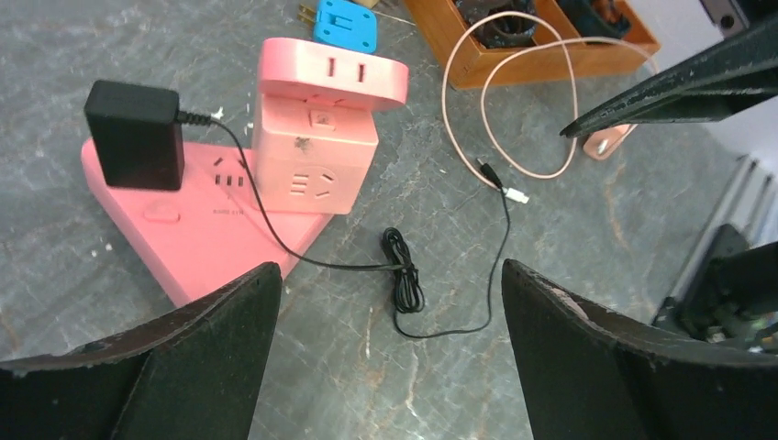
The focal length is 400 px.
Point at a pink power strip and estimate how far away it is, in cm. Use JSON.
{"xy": [195, 231], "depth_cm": 20.6}
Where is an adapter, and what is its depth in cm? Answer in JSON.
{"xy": [130, 110], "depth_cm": 17.7}
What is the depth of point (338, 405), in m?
0.234
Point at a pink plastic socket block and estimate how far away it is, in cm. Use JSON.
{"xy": [325, 84], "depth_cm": 15.9}
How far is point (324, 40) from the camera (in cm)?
34.0
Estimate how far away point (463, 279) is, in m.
0.306
